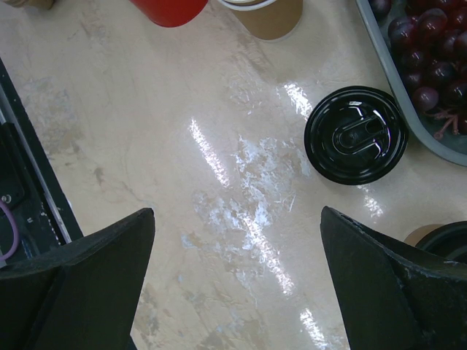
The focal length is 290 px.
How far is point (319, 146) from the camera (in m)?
0.280
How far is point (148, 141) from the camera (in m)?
0.375
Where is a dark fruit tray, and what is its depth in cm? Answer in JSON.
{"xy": [454, 154], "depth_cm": 21.4}
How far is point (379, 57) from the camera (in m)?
0.231
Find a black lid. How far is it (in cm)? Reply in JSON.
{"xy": [355, 131], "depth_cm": 27.5}
